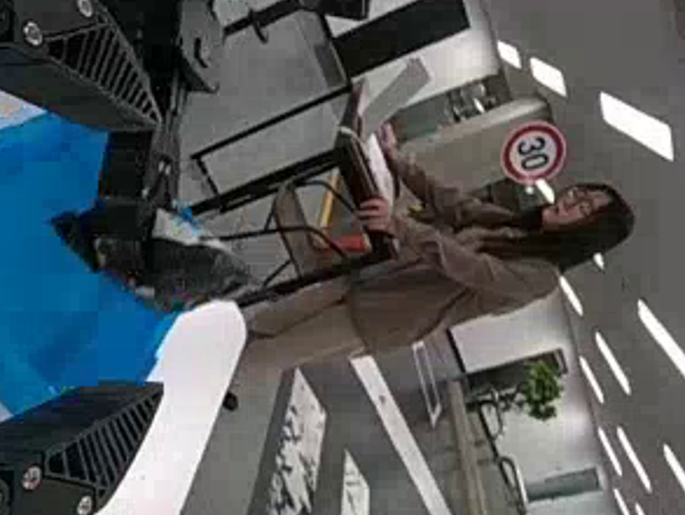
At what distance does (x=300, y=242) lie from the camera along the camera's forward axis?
93.25 inches

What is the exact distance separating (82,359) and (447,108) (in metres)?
7.447

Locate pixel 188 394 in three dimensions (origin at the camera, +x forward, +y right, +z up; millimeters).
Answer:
(647, -197, -175)

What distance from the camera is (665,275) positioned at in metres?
4.701

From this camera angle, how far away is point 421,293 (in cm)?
154.0

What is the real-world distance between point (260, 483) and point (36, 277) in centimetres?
196.0

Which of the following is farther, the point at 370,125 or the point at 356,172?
the point at 370,125

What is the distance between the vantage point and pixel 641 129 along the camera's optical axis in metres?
3.927

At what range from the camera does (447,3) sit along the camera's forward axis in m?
6.209

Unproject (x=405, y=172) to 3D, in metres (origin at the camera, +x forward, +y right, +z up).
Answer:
(1.868, 0.232, 0.315)

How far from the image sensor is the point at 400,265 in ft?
5.313

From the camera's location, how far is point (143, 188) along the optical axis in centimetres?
30.3

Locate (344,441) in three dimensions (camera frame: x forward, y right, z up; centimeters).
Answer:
(333.8, 1.5, -120.5)

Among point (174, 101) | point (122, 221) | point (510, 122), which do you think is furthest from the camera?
point (510, 122)

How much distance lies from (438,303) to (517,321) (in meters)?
8.882

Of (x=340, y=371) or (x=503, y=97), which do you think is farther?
(x=503, y=97)

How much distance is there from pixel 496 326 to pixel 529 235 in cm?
881.1

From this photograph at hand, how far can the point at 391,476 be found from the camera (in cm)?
402.8

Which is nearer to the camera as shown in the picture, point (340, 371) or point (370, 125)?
point (370, 125)

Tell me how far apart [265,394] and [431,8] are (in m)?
5.488

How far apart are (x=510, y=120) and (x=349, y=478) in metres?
4.486

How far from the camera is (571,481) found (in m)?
10.095

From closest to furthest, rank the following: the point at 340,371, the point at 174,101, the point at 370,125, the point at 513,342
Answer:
the point at 174,101, the point at 370,125, the point at 340,371, the point at 513,342
